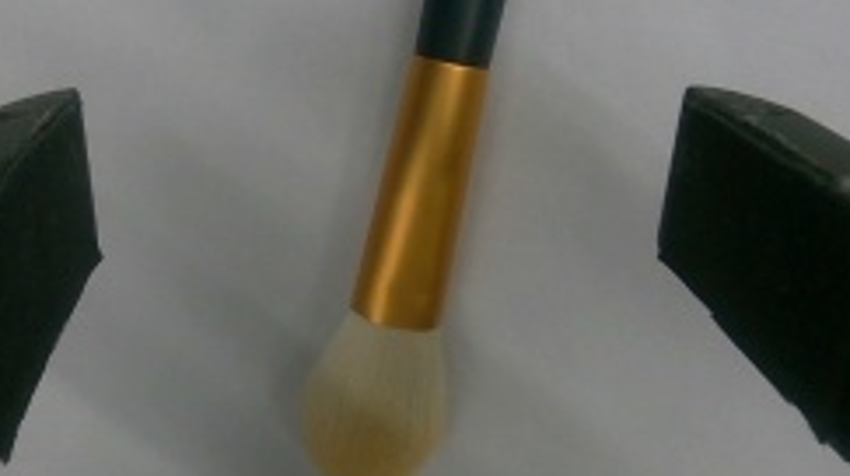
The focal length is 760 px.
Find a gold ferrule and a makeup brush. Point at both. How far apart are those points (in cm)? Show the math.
Gold ferrule: pixel (431, 159), depth ≈ 12.5 cm
Makeup brush: pixel (372, 390), depth ≈ 13.1 cm
Difference in the image plane ≈ 4.1 cm
Depth difference = 13.1 − 12.5 = 0.6 cm
Distance = √(difference in the image plane² + depth difference²) = √(4.1² + 0.6²) = 4.1 cm
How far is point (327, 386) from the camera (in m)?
0.138
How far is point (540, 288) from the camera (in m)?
0.139
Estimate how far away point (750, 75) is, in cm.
12.6
